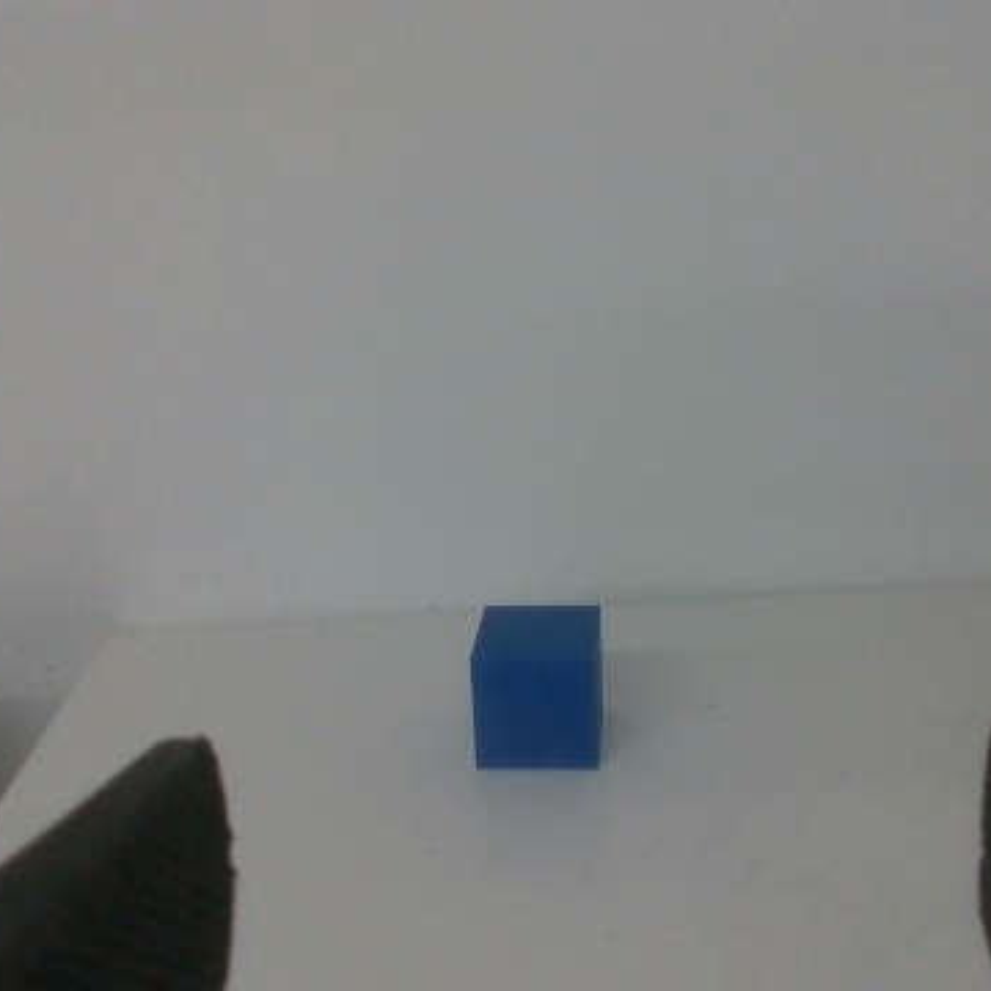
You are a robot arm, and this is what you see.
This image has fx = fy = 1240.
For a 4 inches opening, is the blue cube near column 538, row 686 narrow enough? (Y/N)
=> Y
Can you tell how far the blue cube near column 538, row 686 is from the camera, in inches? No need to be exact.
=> 20 inches
